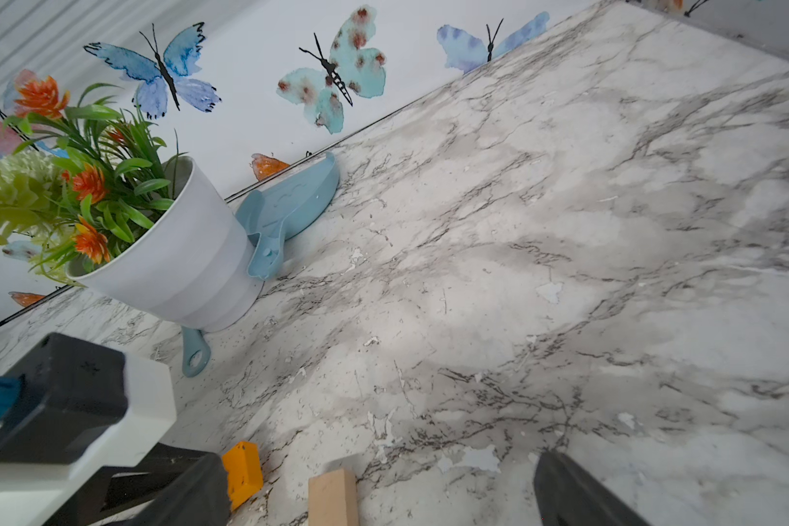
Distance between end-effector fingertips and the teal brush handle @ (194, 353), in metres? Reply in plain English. Straight-line range from the fingertips to the teal brush handle @ (194, 353): 0.290 metres.
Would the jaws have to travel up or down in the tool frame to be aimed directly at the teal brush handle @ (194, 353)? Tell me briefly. It's down in the gripper's frame.
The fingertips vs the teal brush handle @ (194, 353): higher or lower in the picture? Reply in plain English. In the picture, the fingertips appear lower than the teal brush handle @ (194, 353).
